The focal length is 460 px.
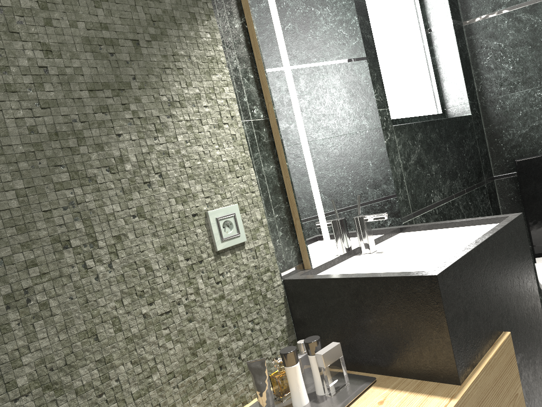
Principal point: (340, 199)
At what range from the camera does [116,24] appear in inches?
51.3

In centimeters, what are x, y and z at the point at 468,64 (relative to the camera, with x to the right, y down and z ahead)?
(90, -95, 327)

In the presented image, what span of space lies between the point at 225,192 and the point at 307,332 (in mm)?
570

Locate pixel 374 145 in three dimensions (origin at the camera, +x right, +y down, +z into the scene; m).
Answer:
(0.16, -0.25, 2.15)

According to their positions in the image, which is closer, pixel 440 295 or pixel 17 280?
pixel 17 280

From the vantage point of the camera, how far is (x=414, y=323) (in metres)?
1.35

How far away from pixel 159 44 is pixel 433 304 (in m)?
1.11

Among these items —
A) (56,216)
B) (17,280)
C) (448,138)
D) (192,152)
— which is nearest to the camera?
(17,280)

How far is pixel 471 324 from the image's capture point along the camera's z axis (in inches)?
55.1

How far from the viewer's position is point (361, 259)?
182 centimetres

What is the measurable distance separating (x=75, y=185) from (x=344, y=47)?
1.30 metres

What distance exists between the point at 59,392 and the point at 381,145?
157 centimetres

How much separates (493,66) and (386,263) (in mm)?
2036

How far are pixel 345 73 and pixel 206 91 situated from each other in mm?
738

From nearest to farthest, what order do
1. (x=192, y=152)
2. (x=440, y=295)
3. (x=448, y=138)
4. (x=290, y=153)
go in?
1. (x=440, y=295)
2. (x=192, y=152)
3. (x=290, y=153)
4. (x=448, y=138)

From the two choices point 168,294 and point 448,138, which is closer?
point 168,294

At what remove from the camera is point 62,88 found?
3.85 feet

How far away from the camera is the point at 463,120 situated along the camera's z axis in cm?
309

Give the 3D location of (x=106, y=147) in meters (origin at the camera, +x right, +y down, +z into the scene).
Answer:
(-0.63, -0.14, 1.24)

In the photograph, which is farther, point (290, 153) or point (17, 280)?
point (290, 153)

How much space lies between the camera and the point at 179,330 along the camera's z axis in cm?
133

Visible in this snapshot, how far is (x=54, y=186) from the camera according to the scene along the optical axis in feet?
3.70

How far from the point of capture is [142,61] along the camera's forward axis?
1.35 m
